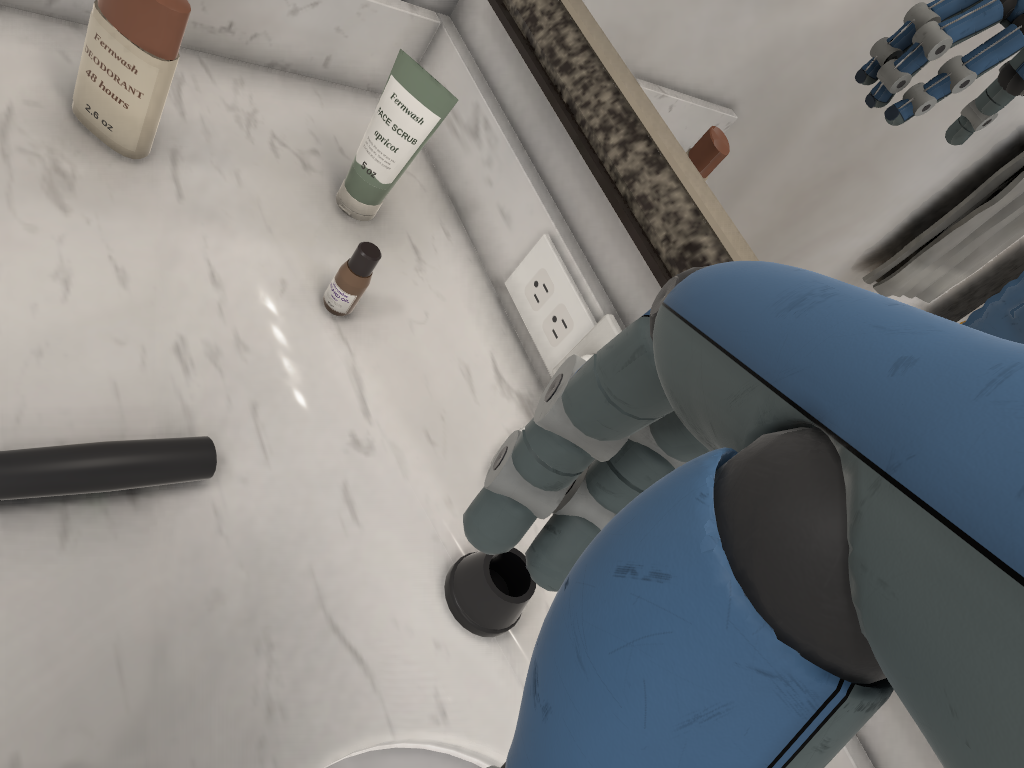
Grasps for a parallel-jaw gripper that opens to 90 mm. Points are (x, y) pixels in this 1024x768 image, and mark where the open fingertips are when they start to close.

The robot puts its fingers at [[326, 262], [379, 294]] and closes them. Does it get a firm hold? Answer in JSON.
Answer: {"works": true}

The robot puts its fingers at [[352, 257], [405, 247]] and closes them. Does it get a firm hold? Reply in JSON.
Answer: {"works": false, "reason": "finger_hits_object"}

